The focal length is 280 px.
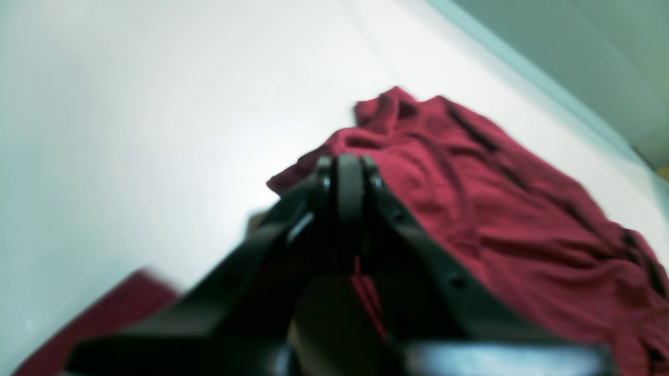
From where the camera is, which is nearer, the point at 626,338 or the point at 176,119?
the point at 176,119

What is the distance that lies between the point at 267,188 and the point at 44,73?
15.6cm

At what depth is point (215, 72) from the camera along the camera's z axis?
0.228 meters

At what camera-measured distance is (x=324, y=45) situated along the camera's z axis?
0.303 metres

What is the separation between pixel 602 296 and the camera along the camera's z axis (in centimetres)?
29.9

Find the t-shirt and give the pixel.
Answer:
(496, 209)

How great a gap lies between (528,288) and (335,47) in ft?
1.023

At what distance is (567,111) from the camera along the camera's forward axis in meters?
0.494

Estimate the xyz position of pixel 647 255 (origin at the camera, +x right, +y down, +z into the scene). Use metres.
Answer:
(0.386, 0.080, 0.348)

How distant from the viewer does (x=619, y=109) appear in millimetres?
522

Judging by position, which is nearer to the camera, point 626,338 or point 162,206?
point 162,206

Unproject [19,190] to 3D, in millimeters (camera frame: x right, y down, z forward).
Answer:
(-166, 0, 143)

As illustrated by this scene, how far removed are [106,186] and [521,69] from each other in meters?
0.599

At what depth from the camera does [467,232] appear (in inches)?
10.40

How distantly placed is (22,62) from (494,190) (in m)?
0.396

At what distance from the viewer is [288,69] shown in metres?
0.263

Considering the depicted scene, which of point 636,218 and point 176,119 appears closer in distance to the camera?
point 176,119

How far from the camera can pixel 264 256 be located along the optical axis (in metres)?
0.070
